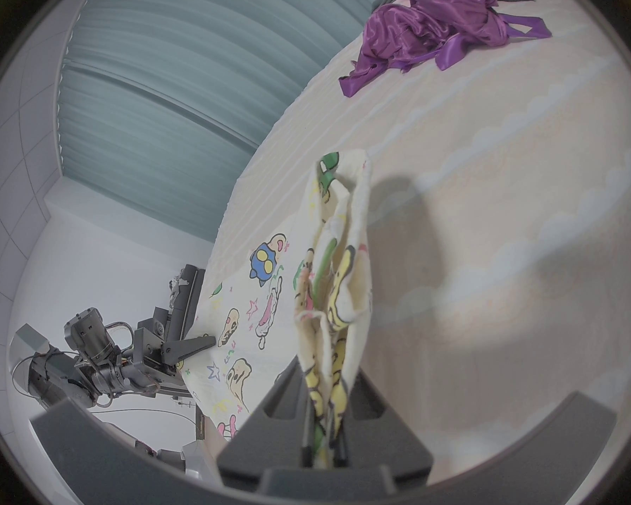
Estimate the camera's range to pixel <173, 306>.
70.9 inches

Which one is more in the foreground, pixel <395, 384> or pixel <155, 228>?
pixel <395, 384>

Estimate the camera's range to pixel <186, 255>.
81.9 inches

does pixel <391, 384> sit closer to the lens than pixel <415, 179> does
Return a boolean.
true

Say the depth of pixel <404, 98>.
6.1 inches

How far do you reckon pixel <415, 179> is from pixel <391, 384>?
5.4 inches

